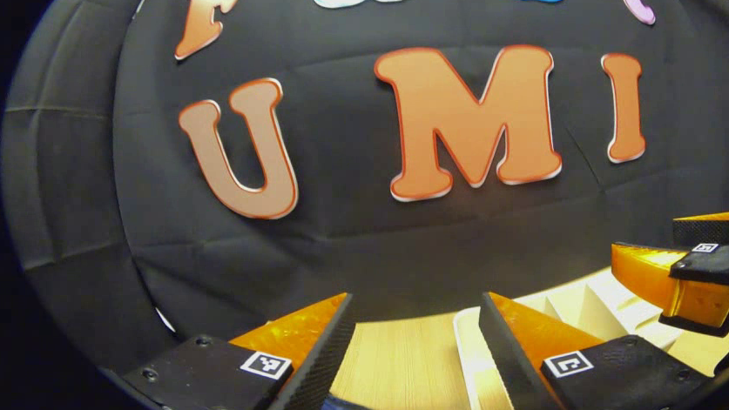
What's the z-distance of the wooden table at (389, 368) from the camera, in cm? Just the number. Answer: 45
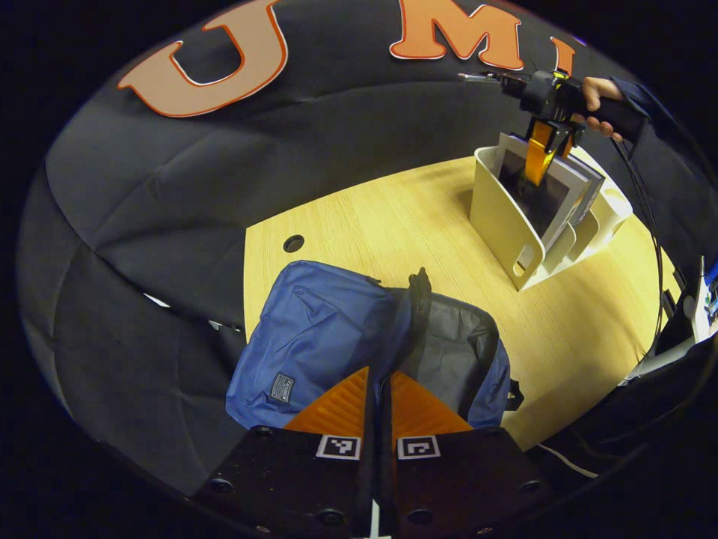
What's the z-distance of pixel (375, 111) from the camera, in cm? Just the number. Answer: 40
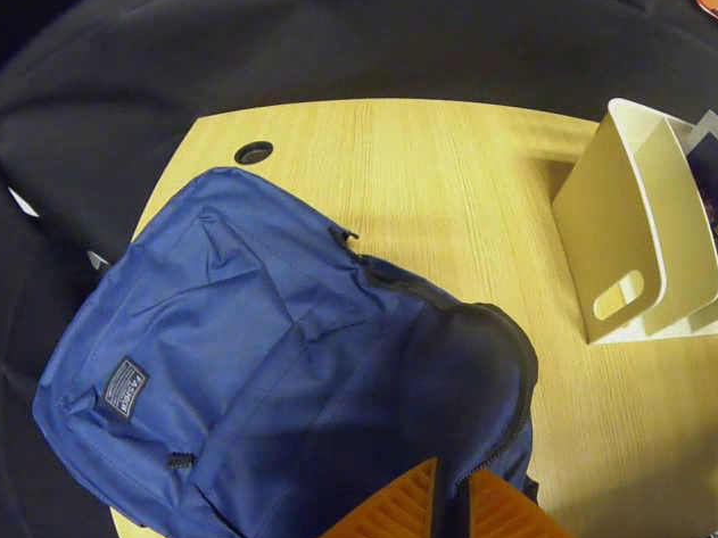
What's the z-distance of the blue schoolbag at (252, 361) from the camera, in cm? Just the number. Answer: 26
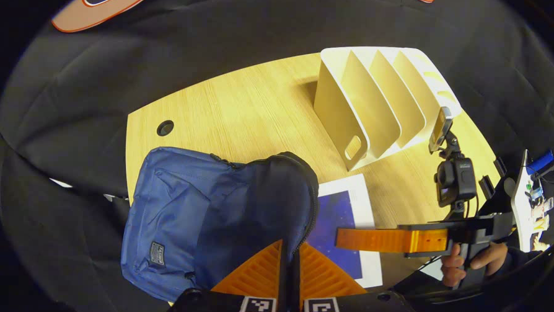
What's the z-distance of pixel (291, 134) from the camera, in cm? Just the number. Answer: 42
